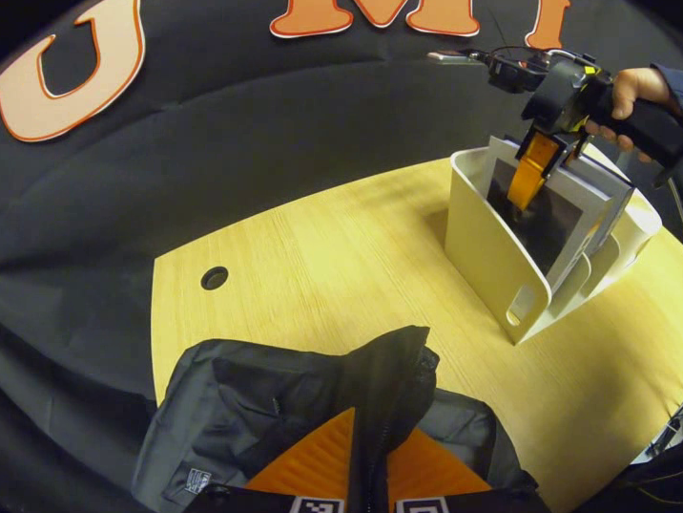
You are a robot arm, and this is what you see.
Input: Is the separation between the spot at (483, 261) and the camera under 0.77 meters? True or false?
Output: true
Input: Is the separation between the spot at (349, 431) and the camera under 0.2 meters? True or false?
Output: true
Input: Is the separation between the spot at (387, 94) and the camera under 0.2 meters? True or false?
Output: false
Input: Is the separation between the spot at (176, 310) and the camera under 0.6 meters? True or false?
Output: true
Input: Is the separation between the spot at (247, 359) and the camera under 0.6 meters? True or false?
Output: true
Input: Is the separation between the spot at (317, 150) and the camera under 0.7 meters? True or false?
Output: true
